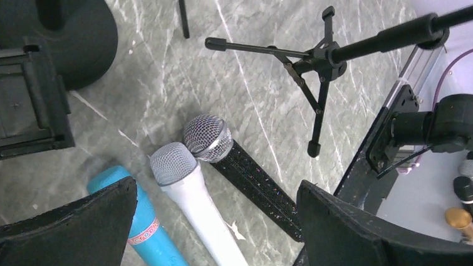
(1) If one person said the small tripod at x=425, y=31 is left of the white microphone at x=176, y=166 and another said the white microphone at x=176, y=166 is left of the small tripod at x=425, y=31, which claim would be wrong, the first claim or the second claim?
Solution: The first claim.
(2) If the picture loses rows of pixels from its bottom, does the small tripod at x=425, y=31 outlast the white microphone at x=176, y=166?
Solution: Yes.
(3) Is it false that the stand at x=74, y=24 sits left of the photo's centre?
Solution: No.
(4) If a waterline drawn on the image rose steadily from its bottom edge, which of the white microphone at x=176, y=166 or the small tripod at x=425, y=31 would it reach first?
Solution: The white microphone.
(5) Sweeping your eyes across the image from left to right, which do you reach first, the small tripod at x=425, y=31 or the white microphone at x=176, y=166?
Solution: The white microphone.
